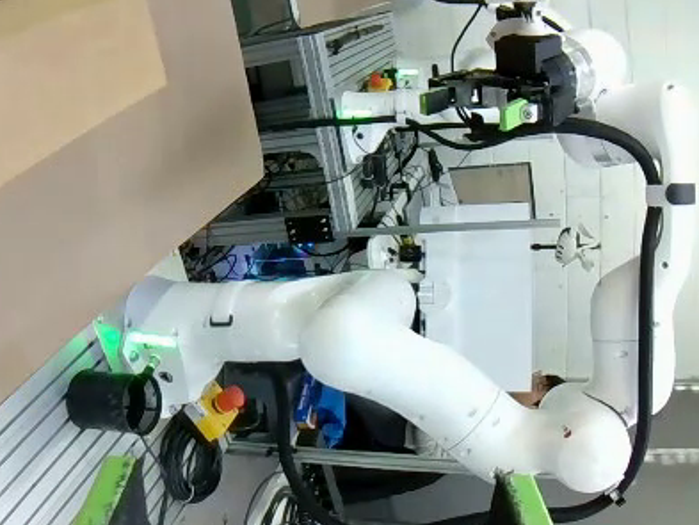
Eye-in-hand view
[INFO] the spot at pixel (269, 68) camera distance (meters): 2.0
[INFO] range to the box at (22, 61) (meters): 0.4
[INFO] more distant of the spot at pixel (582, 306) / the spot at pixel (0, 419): spot at pixel (582, 306)
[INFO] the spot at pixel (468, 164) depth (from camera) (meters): 2.8
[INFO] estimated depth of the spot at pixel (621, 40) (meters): 2.8
